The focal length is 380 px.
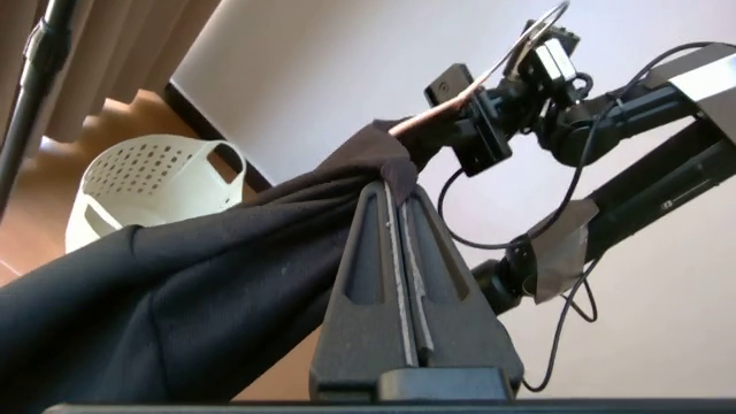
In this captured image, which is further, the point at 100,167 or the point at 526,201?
the point at 526,201

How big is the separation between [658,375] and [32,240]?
2.22 metres

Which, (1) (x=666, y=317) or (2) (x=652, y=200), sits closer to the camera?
(2) (x=652, y=200)

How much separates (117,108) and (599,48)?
1639mm

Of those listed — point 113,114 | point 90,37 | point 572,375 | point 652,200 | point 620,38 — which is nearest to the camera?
point 652,200

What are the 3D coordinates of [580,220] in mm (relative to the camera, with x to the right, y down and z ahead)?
(288, 17, 499)

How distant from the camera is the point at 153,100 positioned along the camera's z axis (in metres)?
1.53

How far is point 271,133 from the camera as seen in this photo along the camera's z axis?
1.51m

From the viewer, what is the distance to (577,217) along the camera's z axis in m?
0.50

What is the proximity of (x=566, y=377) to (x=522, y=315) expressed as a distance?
15.03 inches

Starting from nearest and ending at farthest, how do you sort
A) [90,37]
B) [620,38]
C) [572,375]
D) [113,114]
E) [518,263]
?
[518,263] < [90,37] < [620,38] < [113,114] < [572,375]

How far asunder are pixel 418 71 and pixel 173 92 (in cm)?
101.9

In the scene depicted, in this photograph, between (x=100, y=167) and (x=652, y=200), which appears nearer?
(x=652, y=200)

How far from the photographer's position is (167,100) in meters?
1.57

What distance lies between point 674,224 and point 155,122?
1924 millimetres

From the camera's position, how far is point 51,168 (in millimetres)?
1109

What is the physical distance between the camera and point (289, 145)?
151.3 centimetres

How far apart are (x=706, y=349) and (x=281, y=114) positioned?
1838mm

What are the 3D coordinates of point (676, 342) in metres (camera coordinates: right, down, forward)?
(1.190, 0.515, 1.412)

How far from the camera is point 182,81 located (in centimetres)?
151.1

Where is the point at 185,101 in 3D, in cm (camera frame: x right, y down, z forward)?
(-74.6, -44.1, 154.5)

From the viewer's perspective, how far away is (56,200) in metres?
1.08

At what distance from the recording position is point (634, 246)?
4.279 feet
